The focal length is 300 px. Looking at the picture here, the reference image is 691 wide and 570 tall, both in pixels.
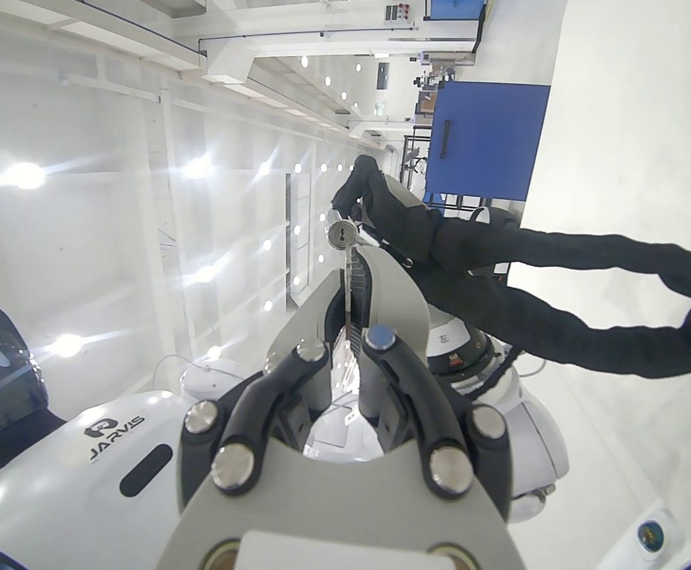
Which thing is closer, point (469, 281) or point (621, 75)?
point (469, 281)

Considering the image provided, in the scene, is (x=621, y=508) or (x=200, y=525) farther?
(x=621, y=508)

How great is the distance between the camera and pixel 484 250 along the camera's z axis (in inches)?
6.64

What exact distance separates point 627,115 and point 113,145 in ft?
13.77

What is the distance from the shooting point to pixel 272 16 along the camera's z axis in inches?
133.47

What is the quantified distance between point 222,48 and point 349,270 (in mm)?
4733

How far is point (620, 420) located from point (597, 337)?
0.23 meters

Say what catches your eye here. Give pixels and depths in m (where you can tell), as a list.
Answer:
- key (346, 290)
- lock (341, 236): 0.134 m

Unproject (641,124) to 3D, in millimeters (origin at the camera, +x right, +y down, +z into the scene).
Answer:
(307, -165, 279)

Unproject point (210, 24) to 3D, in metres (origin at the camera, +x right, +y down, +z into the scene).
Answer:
(-1.704, -3.321, 3.334)

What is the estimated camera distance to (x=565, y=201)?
0.43 meters

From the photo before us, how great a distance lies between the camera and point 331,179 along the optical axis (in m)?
7.42

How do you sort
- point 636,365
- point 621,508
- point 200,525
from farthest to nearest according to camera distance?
point 621,508, point 636,365, point 200,525

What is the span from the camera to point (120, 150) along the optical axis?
3063mm

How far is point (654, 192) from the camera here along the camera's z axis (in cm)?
26.6

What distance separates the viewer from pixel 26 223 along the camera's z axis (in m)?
2.34

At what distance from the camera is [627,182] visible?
304mm

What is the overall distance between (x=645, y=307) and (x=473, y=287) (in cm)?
23.3
